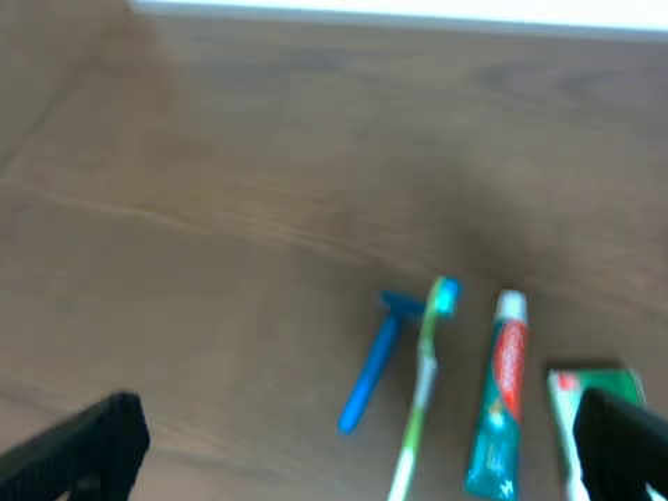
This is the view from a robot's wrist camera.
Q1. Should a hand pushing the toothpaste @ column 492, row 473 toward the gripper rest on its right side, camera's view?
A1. yes

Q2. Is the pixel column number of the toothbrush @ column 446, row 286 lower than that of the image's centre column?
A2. no

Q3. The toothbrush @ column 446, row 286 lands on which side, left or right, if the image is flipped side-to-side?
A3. left

